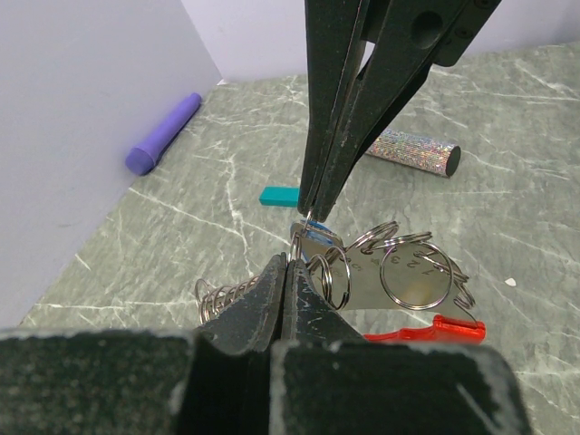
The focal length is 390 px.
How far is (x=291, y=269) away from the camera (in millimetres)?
130

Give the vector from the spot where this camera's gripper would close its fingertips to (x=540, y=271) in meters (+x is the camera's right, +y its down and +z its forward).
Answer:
(0.236, 0.033, 0.207)

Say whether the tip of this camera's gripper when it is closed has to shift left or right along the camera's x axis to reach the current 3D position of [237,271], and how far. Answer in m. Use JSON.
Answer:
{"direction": "left", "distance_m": 0.066}

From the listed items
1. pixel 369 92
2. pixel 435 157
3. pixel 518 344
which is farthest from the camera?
pixel 435 157

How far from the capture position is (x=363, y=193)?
0.508 metres

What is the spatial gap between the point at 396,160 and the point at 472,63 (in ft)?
0.820

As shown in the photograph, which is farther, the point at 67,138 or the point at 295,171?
the point at 67,138

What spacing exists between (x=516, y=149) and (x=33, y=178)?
0.676m

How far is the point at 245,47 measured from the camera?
84.0cm

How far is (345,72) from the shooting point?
0.391 feet

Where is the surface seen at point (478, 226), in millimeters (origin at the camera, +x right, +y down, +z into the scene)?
(204, 9, 413)

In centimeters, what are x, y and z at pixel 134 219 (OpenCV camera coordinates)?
(-25.7, 0.4, 65.7)

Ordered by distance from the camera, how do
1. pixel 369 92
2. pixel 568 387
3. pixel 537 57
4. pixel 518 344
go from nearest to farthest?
1. pixel 369 92
2. pixel 568 387
3. pixel 518 344
4. pixel 537 57

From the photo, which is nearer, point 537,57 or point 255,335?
point 255,335

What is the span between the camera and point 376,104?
12.1cm

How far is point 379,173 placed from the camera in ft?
1.711

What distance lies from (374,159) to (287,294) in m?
0.464

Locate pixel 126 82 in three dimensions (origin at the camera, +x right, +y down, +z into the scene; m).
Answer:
(-0.296, -0.244, 0.720)

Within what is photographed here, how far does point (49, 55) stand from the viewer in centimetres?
60.7

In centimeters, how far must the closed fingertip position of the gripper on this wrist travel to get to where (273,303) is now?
5.1

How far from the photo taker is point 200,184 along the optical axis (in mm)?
655

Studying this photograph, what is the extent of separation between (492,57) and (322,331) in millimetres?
669

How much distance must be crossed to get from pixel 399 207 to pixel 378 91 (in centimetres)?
36.9

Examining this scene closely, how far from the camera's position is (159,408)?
0.031 m

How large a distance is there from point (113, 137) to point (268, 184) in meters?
0.318

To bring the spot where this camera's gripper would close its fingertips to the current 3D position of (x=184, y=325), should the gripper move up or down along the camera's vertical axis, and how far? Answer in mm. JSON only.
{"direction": "down", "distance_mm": 111}

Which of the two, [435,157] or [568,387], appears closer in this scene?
[568,387]
